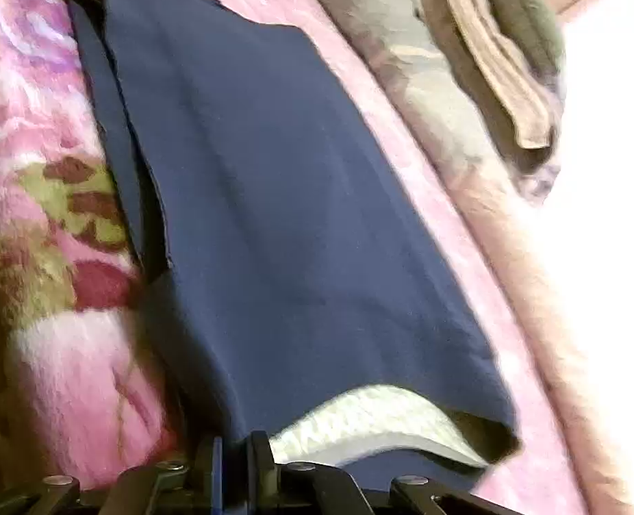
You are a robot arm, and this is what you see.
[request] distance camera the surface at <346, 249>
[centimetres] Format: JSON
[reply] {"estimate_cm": 32.0}
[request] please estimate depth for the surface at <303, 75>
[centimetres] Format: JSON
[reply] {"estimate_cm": 45.9}
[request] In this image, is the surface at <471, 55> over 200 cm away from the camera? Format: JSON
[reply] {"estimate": false}
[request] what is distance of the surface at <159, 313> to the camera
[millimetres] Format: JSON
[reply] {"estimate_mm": 179}
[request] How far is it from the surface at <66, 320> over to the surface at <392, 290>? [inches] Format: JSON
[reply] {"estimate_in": 9.3}
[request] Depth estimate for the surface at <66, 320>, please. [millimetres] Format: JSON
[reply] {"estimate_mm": 154}
